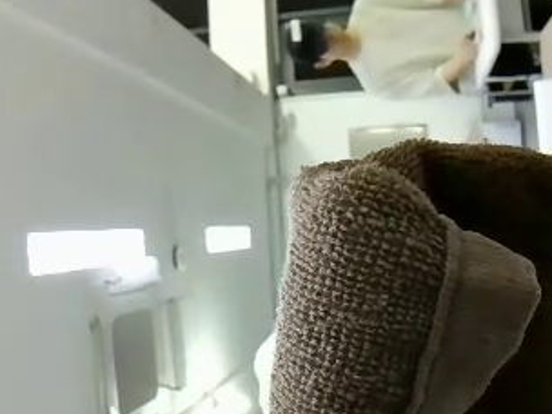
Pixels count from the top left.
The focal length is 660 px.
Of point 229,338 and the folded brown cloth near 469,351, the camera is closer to the folded brown cloth near 469,351.
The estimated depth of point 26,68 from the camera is 2.7 meters.
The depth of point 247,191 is 5.4 meters.
